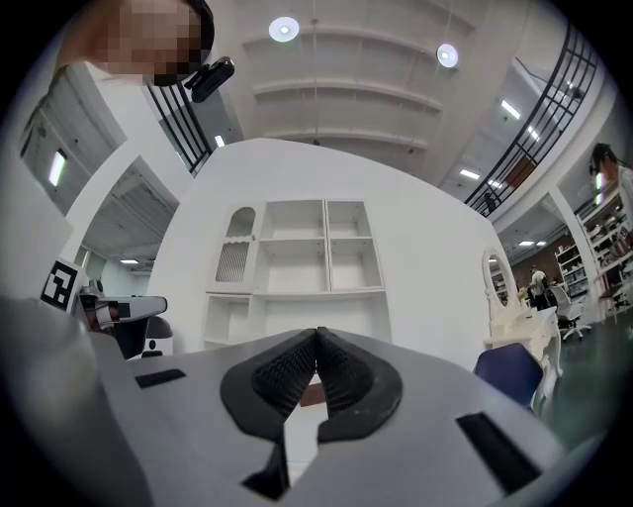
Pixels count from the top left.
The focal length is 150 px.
How do the hutch shelves @ <298, 262> and pixel <388, 148> compare, which is closer to the camera?
hutch shelves @ <298, 262>

Report the point-to-point distance between pixel <388, 148> and pixel <371, 251>. [feet]
17.7

Find the distance between pixel <437, 141> and the camera. [feet]
11.5

how far away is the hutch shelves @ <298, 262> from pixel <255, 184>
[feet]
3.2

